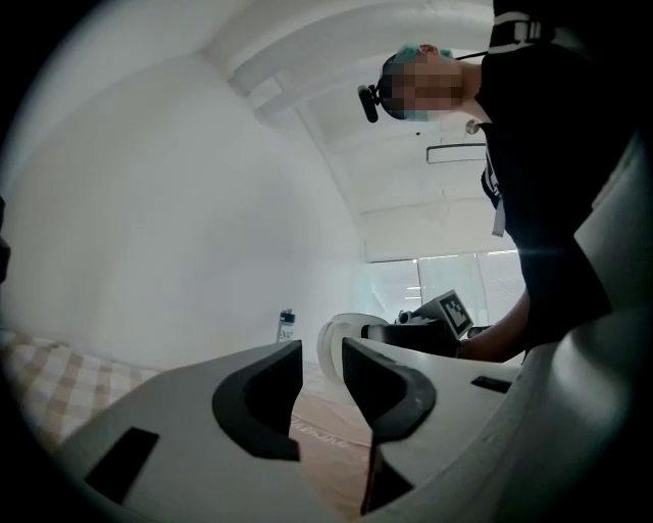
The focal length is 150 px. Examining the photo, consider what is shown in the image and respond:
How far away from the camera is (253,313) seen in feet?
1.819

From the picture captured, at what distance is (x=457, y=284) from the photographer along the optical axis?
90.86 inches

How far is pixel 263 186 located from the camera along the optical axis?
2.167ft

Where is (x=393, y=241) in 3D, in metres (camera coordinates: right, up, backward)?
(1.321, 0.368, -2.881)

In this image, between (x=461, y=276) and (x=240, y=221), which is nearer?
(x=240, y=221)

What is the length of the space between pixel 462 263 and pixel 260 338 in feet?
10.976

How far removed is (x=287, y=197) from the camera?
83.3 cm

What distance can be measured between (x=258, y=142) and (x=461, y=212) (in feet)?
11.690

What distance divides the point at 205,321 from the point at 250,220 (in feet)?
1.342

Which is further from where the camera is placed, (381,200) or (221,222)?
(381,200)

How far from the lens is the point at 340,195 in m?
1.807

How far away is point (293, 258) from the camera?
835 mm

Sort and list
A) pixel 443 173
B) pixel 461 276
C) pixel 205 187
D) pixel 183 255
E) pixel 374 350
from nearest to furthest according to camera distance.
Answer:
pixel 374 350 < pixel 183 255 < pixel 205 187 < pixel 443 173 < pixel 461 276

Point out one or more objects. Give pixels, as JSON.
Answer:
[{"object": "cup", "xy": [334, 345]}]

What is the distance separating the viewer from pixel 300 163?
0.994 metres

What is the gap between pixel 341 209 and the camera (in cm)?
176.9

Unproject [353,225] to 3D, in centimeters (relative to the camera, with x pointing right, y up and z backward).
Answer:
(40.0, 51.6, -221.5)

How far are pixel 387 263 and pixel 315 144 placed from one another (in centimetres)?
244.4
